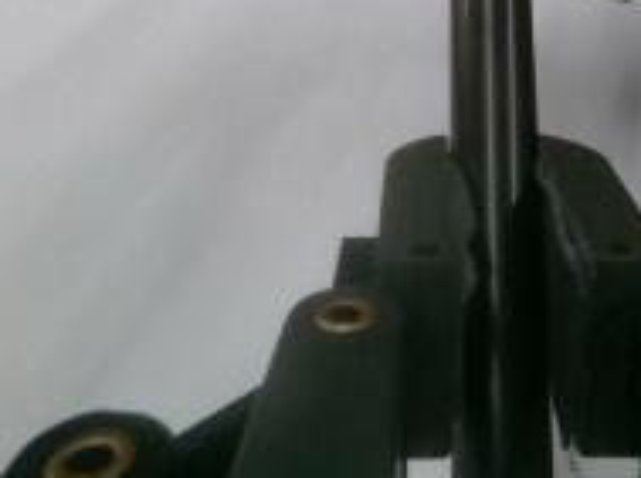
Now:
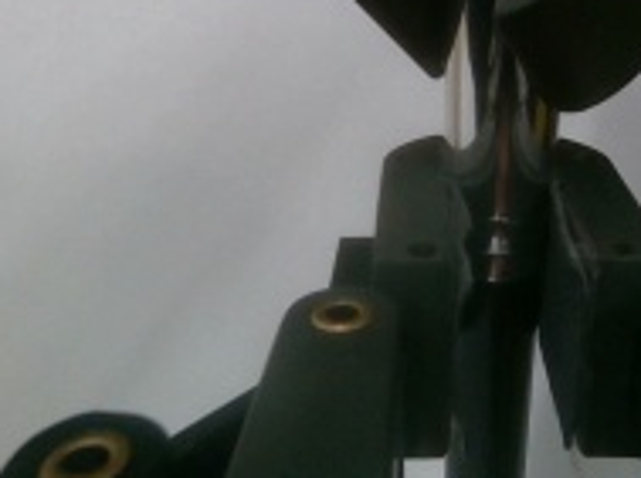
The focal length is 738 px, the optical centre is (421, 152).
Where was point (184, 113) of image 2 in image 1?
[126, 112]
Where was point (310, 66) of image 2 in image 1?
[243, 65]
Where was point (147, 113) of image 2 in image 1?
[90, 114]
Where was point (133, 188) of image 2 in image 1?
[83, 181]
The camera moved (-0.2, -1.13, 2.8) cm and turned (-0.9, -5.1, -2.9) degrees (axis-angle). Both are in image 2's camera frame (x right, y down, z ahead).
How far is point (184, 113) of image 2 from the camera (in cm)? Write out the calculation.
In image 1: (126, 112)
Lens distortion: small
With the camera's turn undone = (126, 112) rotated by (0.9, 5.1, 2.9) degrees = (202, 89)
Parallax in y = 89 - 113 = -24 px
Pixels from centre = 89 - 152 = -63 px
Depth = (focal length × move down - pixels from centre × move ahead) / parallax = (738 × (-1.13) - (-63) × 2.8) / (-24) = (-833.94 - (-176.4)) / (-24) = -657.54 / (-24) = 27.4 cm
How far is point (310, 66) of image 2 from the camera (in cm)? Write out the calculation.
In image 1: (243, 65)
Lens distortion: small
With the camera's turn undone = (243, 65) rotated by (0.9, 5.1, 2.9) degrees = (316, 48)
Parallax in y = 48 - 66 = -18 px
Pixels from centre = 48 - 152 = -104 px
Depth = (focal length × move down - pixels from centre × move ahead) / parallax = (738 × (-1.13) - (-104) × 2.8) / (-18) = (-833.94 - (-291.2)) / (-18) = -542.74 / (-18) = 30.2 cm
